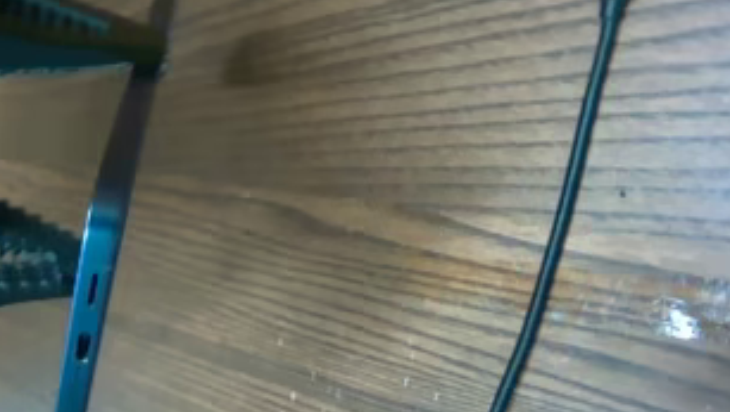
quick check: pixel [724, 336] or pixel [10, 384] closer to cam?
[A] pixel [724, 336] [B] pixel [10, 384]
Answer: [A] pixel [724, 336]
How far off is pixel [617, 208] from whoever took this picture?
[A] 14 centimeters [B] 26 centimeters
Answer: [B] 26 centimeters
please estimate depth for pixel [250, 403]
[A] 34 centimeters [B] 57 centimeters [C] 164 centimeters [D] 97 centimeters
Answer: [A] 34 centimeters
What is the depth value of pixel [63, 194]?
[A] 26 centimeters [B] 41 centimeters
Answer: [B] 41 centimeters
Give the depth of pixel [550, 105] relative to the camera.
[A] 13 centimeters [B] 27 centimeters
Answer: [B] 27 centimeters
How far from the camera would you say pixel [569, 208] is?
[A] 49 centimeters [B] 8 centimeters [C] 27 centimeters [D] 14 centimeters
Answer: [C] 27 centimeters
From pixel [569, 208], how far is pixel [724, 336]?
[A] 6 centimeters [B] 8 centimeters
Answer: [A] 6 centimeters
